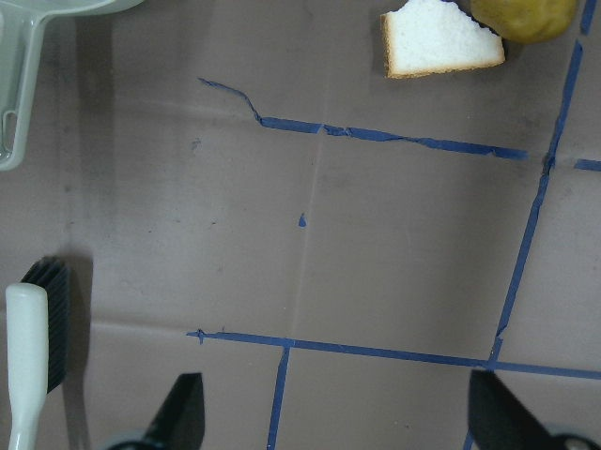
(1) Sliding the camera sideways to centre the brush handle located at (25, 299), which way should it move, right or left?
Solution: Left
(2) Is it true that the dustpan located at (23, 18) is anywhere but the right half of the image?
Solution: Yes
